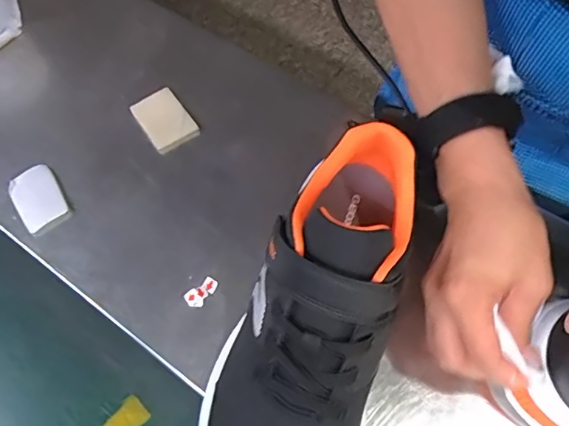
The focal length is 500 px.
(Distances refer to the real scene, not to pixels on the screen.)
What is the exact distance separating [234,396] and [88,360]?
146 mm

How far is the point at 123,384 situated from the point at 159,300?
0.220 ft

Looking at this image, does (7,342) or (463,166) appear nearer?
(463,166)

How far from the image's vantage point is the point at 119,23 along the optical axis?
482 millimetres

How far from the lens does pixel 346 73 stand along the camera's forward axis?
1326 millimetres

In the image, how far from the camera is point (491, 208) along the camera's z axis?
0.292 m

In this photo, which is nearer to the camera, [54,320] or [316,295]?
[316,295]

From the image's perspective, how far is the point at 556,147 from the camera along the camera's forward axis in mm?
472

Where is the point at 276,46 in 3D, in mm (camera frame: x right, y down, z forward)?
(-24, -477, 1403)

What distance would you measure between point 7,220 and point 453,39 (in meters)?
0.360

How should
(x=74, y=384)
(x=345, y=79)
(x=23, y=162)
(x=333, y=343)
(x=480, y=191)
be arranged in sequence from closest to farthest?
(x=333, y=343) < (x=480, y=191) < (x=74, y=384) < (x=23, y=162) < (x=345, y=79)

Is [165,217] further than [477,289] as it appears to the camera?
Yes

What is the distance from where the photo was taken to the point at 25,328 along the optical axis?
0.392 meters

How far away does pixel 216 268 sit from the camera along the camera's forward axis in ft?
1.248

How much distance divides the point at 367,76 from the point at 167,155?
990mm

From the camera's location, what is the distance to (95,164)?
0.420m

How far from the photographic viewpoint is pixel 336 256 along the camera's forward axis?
0.272 m

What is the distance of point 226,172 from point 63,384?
0.665 feet

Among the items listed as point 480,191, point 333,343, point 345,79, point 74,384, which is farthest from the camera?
point 345,79

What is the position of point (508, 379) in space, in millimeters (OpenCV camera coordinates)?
(126, 94, 288)

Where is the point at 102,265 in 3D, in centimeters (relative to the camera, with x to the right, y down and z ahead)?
(-14.0, 4.1, 37.9)

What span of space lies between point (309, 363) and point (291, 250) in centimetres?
6.2

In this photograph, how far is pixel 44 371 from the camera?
0.372m
